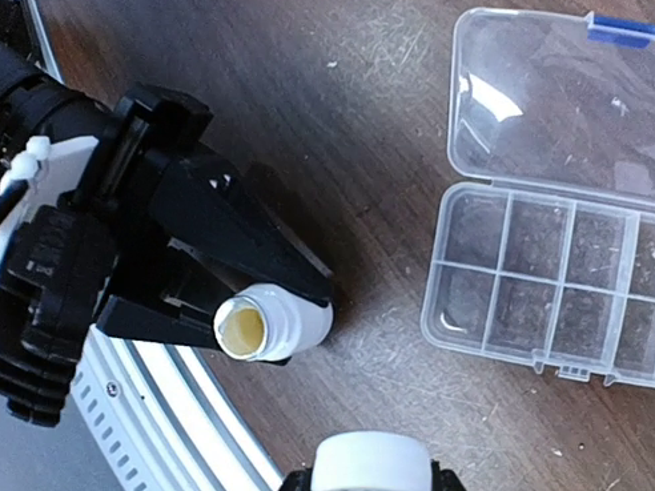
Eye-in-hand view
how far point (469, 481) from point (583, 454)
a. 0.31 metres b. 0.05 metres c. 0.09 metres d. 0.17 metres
b
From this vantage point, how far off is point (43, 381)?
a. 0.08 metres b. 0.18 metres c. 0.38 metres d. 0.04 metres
a
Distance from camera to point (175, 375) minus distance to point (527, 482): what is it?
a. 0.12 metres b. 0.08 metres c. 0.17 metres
b
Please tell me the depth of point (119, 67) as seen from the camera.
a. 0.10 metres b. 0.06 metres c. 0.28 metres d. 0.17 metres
c
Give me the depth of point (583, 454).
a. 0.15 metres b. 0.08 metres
a
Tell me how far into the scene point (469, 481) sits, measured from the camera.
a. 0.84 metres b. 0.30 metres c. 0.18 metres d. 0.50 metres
c
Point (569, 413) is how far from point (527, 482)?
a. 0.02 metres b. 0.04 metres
b
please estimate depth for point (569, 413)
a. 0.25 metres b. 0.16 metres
b
